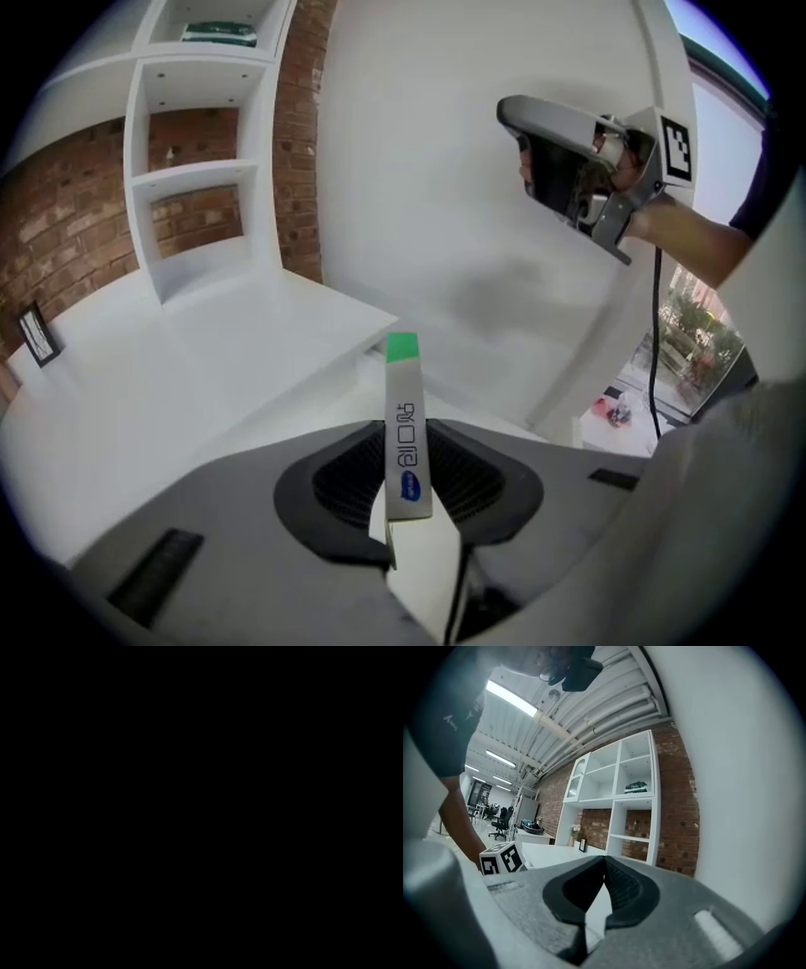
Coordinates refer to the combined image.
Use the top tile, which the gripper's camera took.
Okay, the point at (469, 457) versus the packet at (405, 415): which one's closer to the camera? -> The point at (469, 457) is closest.
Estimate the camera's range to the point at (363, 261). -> Roughly 71.7 centimeters.
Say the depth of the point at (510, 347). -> Looks like 54.7 centimeters.
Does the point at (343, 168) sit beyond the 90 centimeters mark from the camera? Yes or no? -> no
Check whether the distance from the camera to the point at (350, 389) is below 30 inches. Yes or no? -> yes
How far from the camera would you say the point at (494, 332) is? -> Depth: 55.8 centimeters.
